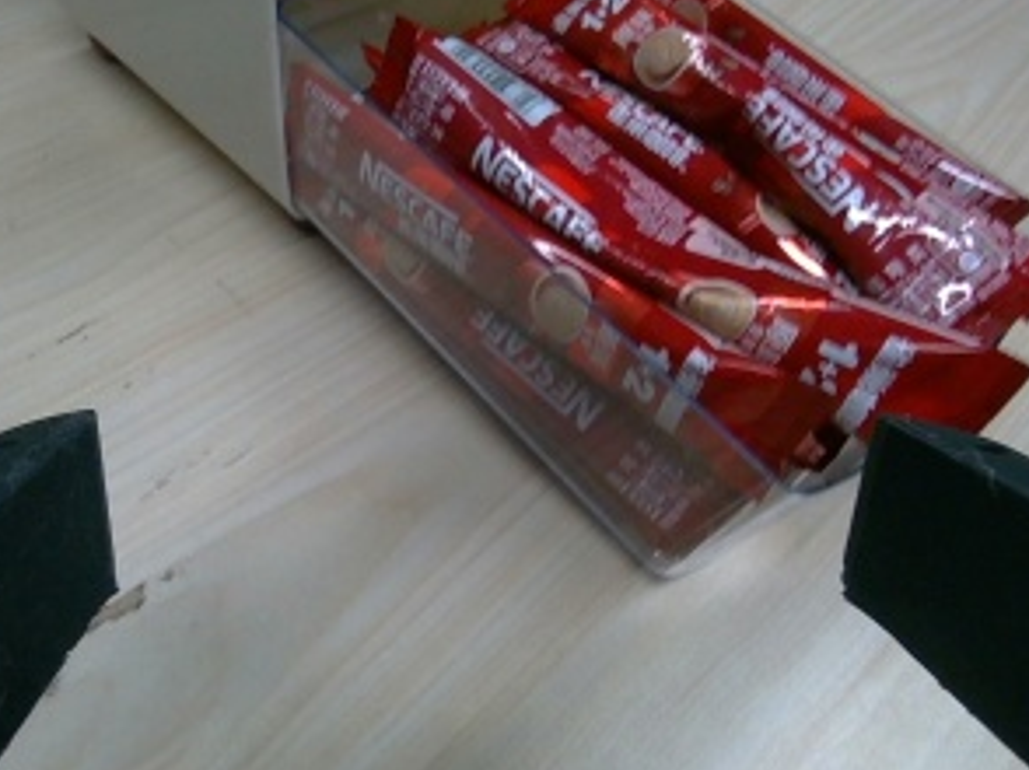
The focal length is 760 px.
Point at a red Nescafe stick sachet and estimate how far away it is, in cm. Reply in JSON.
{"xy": [876, 358], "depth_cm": 13.5}
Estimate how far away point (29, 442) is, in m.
0.077
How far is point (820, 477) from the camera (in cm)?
14.1
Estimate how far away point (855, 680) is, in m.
0.176
